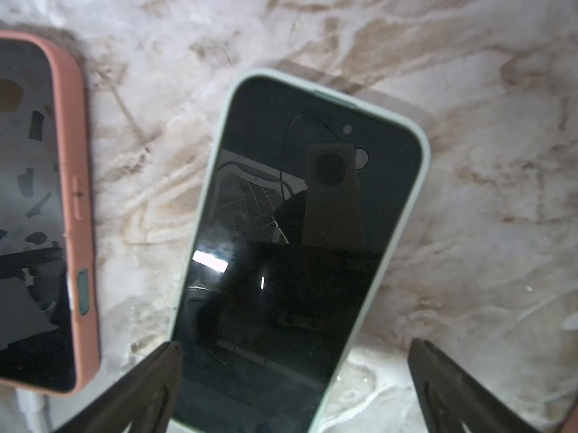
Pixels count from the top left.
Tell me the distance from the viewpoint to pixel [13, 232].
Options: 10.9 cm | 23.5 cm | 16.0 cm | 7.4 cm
10.9 cm

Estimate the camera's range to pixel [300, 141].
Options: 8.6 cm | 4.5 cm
8.6 cm

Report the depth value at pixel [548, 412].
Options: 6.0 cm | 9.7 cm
9.7 cm

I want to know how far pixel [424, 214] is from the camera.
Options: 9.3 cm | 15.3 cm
9.3 cm

